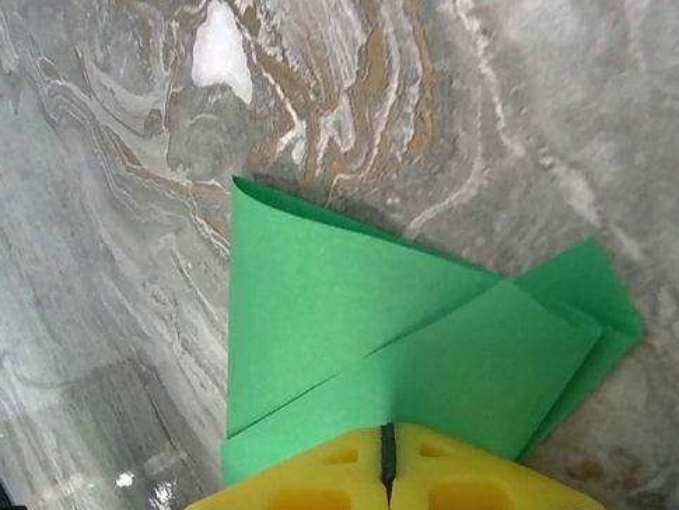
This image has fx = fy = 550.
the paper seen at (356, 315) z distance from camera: 3.7 in
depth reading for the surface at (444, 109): 3.0 in
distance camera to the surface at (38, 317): 9.5 in
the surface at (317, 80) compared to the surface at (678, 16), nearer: the surface at (678, 16)
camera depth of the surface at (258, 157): 4.3 in
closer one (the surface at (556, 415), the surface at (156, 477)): the surface at (556, 415)
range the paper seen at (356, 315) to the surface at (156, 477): 4.9 in
